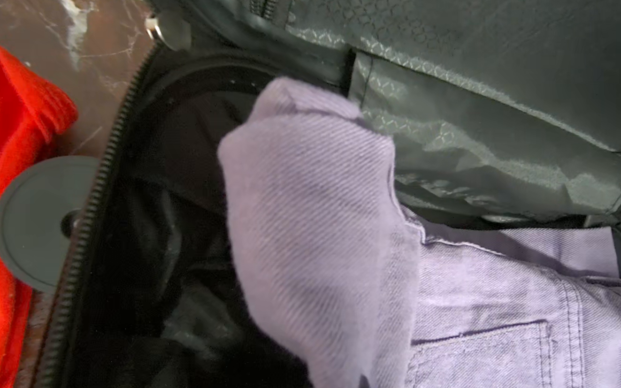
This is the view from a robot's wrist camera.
closer one? the luggage @ [529, 31] / pixel [111, 223] Of the luggage @ [529, 31] and pixel [111, 223], the shallower in depth is pixel [111, 223].
Please tell me the depth of pixel [182, 60] as seen from the camera. No need to be exact. Pixel [182, 60] sits 122 millimeters from the camera.
What's the depth of pixel [498, 215] in this frame? No need to be exact. In camera coordinates, pixel [498, 215] has a depth of 235 millimeters.
